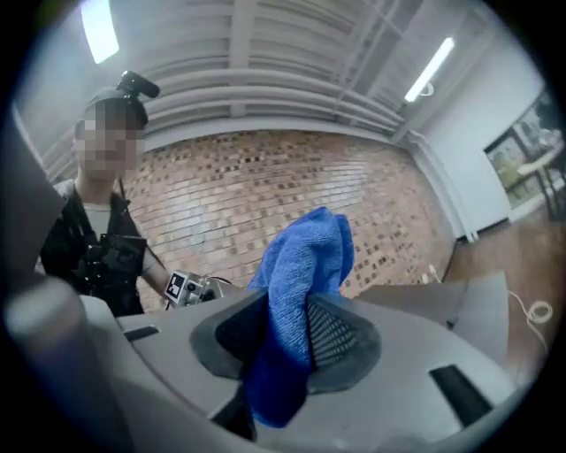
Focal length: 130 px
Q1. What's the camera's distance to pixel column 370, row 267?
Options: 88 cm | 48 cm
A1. 88 cm

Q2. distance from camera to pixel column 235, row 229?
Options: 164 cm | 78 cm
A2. 78 cm

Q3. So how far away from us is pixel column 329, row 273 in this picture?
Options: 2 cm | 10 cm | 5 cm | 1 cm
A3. 10 cm

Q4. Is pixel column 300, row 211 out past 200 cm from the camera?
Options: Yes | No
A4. No

